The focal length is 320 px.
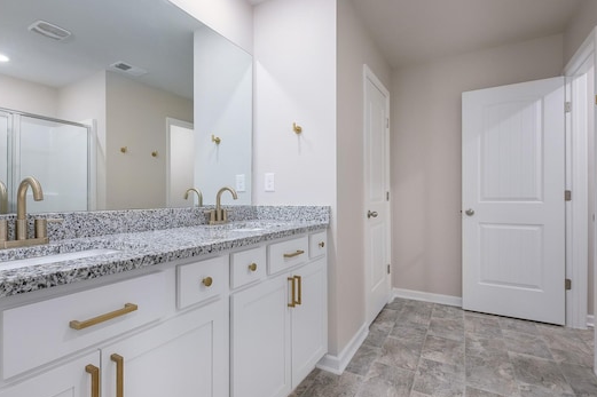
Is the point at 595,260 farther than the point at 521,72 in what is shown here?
No

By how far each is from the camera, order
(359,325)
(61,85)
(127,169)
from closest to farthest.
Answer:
(61,85) → (127,169) → (359,325)

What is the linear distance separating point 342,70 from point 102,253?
5.46 feet

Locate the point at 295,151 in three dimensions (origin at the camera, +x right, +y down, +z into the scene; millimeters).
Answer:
(-27, -294, 2017)

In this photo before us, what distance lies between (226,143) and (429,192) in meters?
2.10

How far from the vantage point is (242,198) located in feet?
6.90

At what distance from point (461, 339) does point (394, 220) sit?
1277 mm

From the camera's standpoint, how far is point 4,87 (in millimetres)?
997

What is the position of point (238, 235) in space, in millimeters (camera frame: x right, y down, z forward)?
(-235, 144, 1226)

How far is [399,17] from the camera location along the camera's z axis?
243 cm

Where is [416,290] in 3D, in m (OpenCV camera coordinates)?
(1.16, 0.91, 3.21)

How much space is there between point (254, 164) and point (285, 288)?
1.00 metres

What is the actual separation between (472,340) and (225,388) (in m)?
1.97

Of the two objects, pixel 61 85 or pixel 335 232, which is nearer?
pixel 61 85

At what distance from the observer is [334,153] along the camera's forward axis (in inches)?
74.7

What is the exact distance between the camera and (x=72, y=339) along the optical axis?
0.62 m

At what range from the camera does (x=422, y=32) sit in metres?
2.66

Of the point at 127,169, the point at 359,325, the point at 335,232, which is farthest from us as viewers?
the point at 359,325

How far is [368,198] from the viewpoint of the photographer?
2.48 metres

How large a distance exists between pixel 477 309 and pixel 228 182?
242cm

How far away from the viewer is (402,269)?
10.7ft

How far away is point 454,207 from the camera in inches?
121

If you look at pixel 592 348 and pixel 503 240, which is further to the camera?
pixel 503 240
